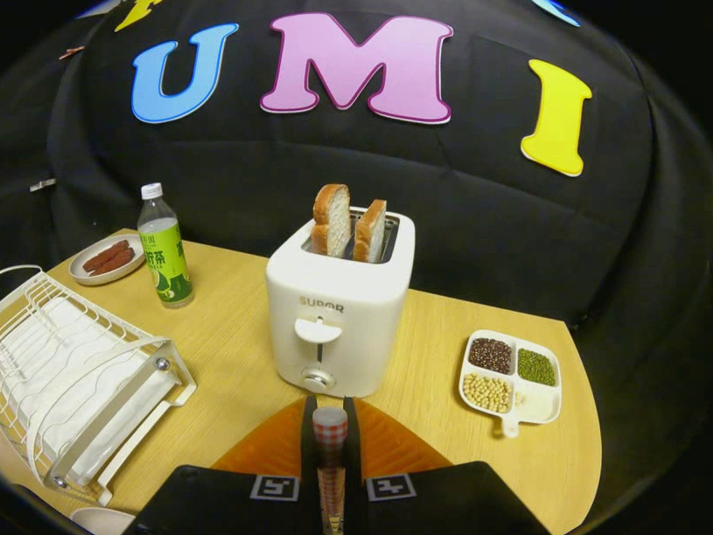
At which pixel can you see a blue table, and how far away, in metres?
I can't spot any blue table.
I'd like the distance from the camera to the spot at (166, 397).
0.237m
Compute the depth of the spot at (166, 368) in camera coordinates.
0.208m
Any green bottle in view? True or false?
True
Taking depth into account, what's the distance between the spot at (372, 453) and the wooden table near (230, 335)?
0.328m
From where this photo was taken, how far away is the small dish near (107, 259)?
0.444m
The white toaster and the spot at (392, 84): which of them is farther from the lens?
The spot at (392, 84)
